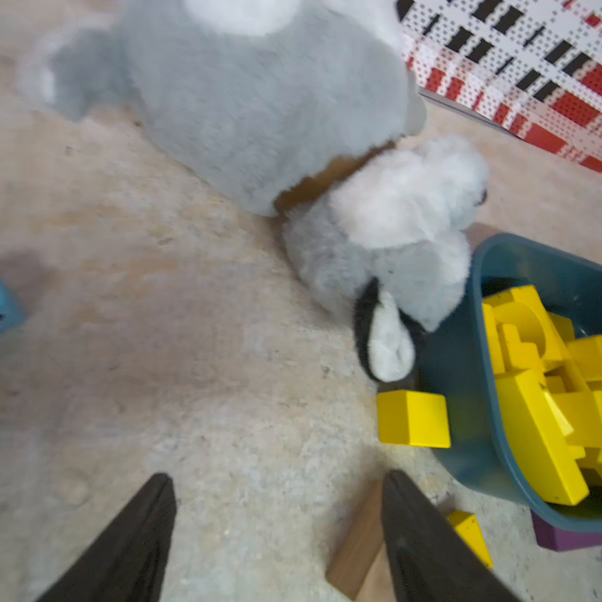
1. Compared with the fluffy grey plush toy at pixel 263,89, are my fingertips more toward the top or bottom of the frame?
Bottom.
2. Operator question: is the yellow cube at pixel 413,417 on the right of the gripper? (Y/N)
Y.
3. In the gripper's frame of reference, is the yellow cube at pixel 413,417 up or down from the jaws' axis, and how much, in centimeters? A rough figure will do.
Down 6 centimeters.
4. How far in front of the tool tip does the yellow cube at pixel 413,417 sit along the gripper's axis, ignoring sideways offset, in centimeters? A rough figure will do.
Approx. 9 centimeters.
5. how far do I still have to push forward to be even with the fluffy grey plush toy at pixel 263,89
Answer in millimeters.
Approx. 117 millimeters.
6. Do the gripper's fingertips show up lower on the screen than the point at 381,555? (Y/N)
N.
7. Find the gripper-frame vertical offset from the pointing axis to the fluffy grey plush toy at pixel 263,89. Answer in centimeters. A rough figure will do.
Up 10 centimeters.
